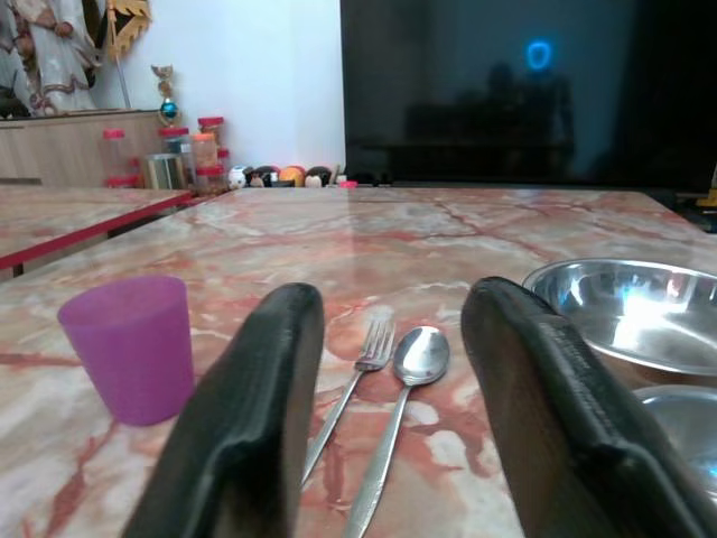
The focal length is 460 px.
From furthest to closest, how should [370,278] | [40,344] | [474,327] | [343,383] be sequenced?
1. [370,278]
2. [40,344]
3. [343,383]
4. [474,327]

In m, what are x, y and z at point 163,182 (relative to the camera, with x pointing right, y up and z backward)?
(-0.691, 0.309, -1.576)

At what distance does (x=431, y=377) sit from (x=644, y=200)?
0.73 meters

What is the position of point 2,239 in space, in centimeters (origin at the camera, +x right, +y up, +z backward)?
(-60.2, 5.4, -75.9)

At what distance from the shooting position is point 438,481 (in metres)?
0.25

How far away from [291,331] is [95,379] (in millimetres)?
262

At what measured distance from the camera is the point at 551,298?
36.9 cm

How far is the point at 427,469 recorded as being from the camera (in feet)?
0.83

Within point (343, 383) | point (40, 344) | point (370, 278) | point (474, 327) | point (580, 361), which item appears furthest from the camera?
point (370, 278)

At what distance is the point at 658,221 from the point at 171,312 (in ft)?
2.35

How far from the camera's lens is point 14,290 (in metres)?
0.54

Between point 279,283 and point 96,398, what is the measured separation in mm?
224

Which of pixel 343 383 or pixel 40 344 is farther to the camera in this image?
pixel 40 344

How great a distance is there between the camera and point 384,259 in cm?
57.0

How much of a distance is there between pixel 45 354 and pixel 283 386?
0.42m

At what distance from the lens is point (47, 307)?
0.48m

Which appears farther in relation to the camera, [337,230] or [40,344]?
[337,230]

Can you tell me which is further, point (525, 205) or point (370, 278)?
point (525, 205)

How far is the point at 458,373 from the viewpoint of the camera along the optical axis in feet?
1.10

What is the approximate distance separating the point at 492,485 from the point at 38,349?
388mm

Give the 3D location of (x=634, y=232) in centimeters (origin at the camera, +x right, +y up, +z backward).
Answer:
(39.0, 5.6, -65.0)

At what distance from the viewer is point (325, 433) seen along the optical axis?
281 mm

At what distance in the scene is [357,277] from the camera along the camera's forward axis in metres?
0.52
